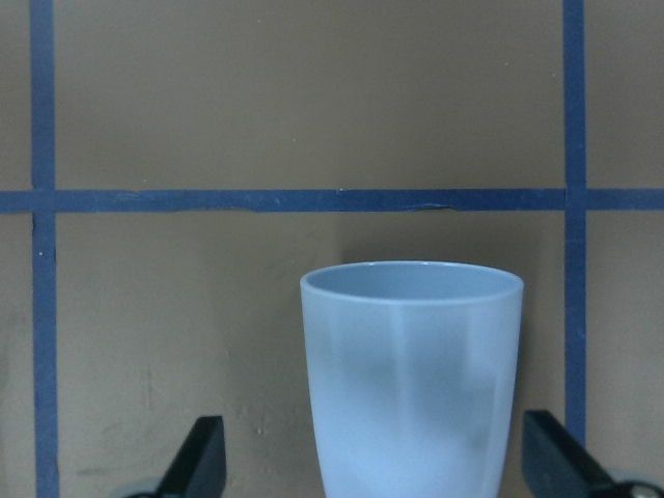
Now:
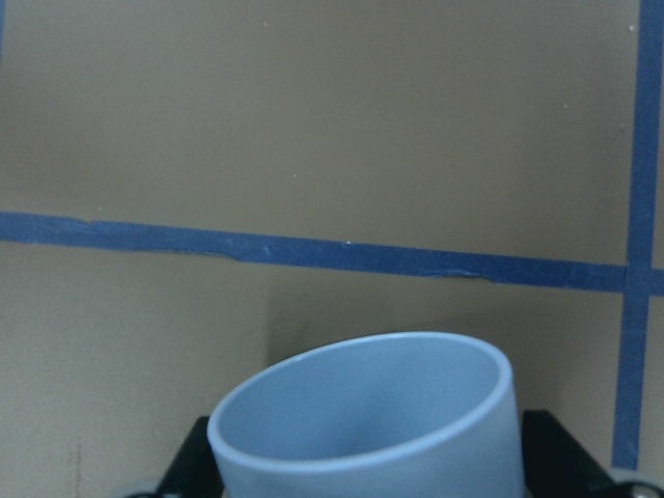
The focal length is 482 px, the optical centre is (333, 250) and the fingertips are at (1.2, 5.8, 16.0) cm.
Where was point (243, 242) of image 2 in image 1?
[258, 197]
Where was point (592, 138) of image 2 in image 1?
[530, 87]
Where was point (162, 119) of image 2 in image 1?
[185, 106]
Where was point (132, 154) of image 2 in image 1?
[165, 136]
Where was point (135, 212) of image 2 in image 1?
[172, 181]
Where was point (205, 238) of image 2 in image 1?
[229, 196]
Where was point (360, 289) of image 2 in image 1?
[354, 226]
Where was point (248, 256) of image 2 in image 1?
[264, 208]
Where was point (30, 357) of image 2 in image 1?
[104, 299]
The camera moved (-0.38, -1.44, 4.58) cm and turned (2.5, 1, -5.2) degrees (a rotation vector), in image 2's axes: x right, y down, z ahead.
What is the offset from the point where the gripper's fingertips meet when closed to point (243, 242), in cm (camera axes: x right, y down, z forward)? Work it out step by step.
Match in image 1: (258, 197)
Lens distortion: small
With the camera's turn undone = (258, 197) rotated by (-2.5, -1, 5.2) degrees = (254, 211)
Parallax in y = 211 − 242 = -31 px
Pixels from centre = 211 − 250 = -39 px
Depth = (focal length × move down − pixels from centre × move ahead) / parallax = (482 × (-1.44) − (-39) × 4.58) / (-31) = (-694.08 − (-178.62)) / (-31) = -515.46 / (-31) = 16.6 cm
Right of the camera = (x − centre x) × depth / focal length = (243 − 333) × 16.6 / 482 = -3.1 cm
Down from the camera = (y − centre y) × depth / focal length = (242 − 250) × 16.6 / 482 = -0.3 cm
From the fingertips = (right, down, depth) − fingertips = (-3.1, -0.3, 16.6) − (1.2, 5.8, 16.0) = (-4.3, -6.1, 0.6) cm
Between the fingers? no
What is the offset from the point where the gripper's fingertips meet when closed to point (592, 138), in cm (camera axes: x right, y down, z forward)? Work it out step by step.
Match in image 1: (530, 87)
Lens distortion: small
With the camera's turn undone = (530, 87) rotated by (-2.5, -1, 5.2) degrees = (531, 129)
Parallax in x = 531 − 592 = -61 px
Pixels from centre = 531 − 333 = 198 px
Depth = (focal length × move right − pixels from centre × move ahead) / parallax = (482 × (-0.38) − 198 × 4.58) / (-61) = (-183.16 − 906.84) / (-61) = -1090 / (-61) = 17.9 cm
Right of the camera = (x − centre x) × depth / focal length = (592 − 333) × 17.9 / 482 = 9.6 cm
Down from the camera = (y − centre y) × depth / focal length = (138 − 250) × 17.9 / 482 = -4.2 cm
From the fingertips = (right, down, depth) − fingertips = (9.6, -4.2, 17.9) − (1.2, 5.8, 16.0) = (8.4, -10.0, 1.9) cm
Between the fingers? no
